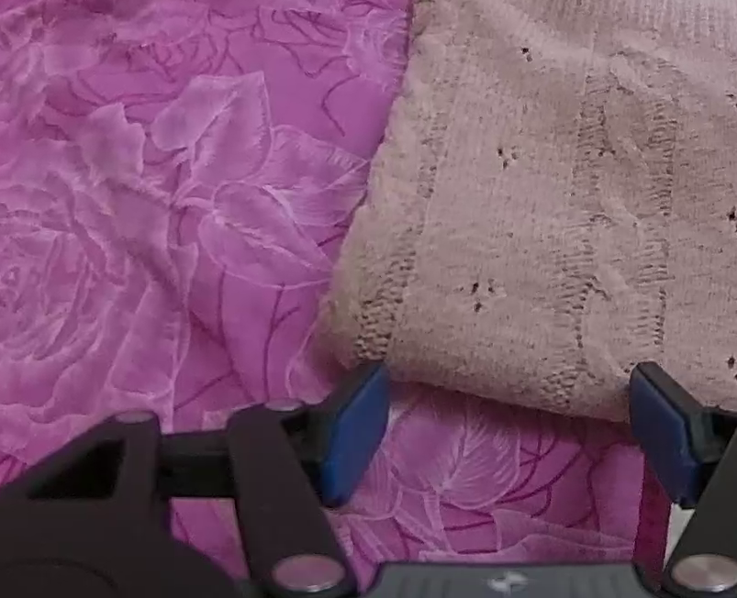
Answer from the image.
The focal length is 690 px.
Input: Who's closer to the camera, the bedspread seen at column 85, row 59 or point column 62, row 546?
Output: That would be point column 62, row 546.
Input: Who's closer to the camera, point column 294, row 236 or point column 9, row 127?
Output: That would be point column 294, row 236.
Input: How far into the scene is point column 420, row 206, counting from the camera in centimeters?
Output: 19.2 centimeters or so.
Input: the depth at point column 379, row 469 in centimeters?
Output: Around 17.7 centimeters.
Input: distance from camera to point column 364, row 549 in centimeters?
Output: Around 16.7 centimeters.
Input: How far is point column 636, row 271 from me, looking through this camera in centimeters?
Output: About 18.3 centimeters.
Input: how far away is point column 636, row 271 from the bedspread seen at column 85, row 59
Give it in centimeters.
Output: Best guess: 23.1 centimeters.
